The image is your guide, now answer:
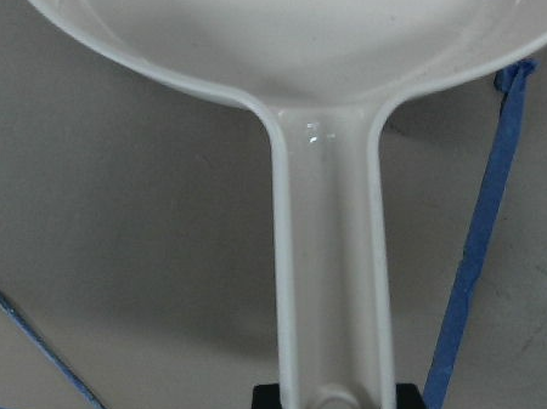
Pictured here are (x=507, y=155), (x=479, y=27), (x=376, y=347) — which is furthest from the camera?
(x=507, y=155)

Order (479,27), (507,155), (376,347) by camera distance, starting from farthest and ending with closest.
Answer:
(507,155) → (479,27) → (376,347)

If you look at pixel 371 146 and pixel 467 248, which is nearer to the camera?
pixel 371 146

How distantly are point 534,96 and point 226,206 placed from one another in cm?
14.0

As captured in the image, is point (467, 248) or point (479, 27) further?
point (467, 248)

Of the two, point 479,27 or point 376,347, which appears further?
point 479,27

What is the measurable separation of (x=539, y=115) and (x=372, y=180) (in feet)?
0.417

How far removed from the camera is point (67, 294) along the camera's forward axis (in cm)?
25.2

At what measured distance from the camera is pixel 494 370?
9.67 inches

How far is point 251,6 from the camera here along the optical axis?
0.221 meters

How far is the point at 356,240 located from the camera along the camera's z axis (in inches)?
6.02

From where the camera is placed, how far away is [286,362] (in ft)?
0.469

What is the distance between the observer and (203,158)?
0.246m

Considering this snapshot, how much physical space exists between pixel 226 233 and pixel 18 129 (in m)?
0.100

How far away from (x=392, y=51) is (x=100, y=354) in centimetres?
18.0

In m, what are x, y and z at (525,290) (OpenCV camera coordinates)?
(0.111, 0.038, 0.243)

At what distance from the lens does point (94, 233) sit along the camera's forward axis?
25.0cm

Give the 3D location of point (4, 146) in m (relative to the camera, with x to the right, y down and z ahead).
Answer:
(-0.117, -0.025, 0.249)

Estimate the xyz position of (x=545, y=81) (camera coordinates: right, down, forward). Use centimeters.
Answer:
(11.6, -5.2, 23.8)

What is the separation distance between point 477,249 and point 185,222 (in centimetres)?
12.8

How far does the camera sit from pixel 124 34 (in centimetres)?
21.1

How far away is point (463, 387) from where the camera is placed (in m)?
0.247

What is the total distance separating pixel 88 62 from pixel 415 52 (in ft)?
0.449
